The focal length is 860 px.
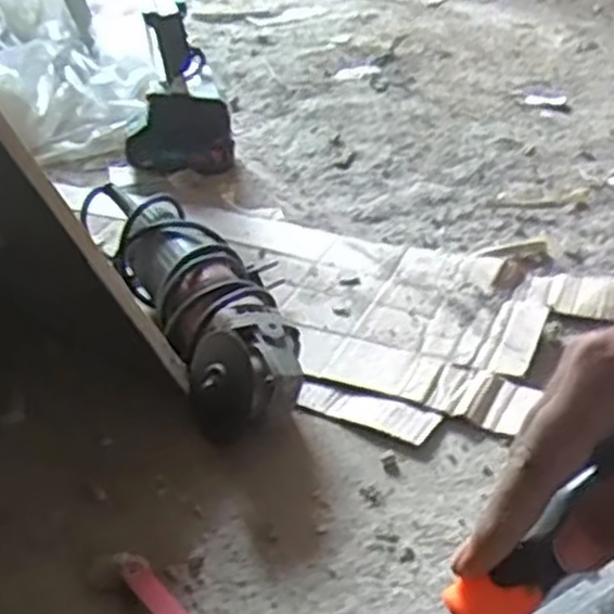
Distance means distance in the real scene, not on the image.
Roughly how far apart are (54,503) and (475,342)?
33.9cm

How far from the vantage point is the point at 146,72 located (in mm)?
1141

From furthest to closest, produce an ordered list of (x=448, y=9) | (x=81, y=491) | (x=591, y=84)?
(x=448, y=9) → (x=591, y=84) → (x=81, y=491)

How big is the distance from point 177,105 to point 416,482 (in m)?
0.549

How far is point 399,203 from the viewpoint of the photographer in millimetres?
913

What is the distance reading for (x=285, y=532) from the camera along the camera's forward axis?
534mm

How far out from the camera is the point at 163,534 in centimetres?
53.6

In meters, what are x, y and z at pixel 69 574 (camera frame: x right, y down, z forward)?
(-0.140, 0.158, 0.511)

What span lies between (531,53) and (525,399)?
900 millimetres

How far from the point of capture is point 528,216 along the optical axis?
0.872m

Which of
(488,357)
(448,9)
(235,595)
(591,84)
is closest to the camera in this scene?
(235,595)

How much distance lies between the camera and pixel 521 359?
0.662m

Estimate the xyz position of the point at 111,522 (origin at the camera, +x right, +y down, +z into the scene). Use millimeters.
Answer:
(-124, 137, 548)

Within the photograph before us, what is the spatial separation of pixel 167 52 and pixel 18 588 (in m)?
0.583

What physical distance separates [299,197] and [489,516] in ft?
2.252

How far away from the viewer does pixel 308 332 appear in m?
0.701

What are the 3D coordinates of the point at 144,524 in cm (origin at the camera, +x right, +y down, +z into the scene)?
(-10.2, 13.8, 54.5)

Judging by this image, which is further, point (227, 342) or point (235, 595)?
point (227, 342)

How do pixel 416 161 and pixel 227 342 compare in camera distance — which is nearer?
pixel 227 342

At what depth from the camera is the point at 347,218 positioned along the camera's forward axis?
2.925 feet

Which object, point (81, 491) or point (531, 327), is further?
point (531, 327)

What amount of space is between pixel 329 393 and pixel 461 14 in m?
1.139

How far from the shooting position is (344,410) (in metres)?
0.629
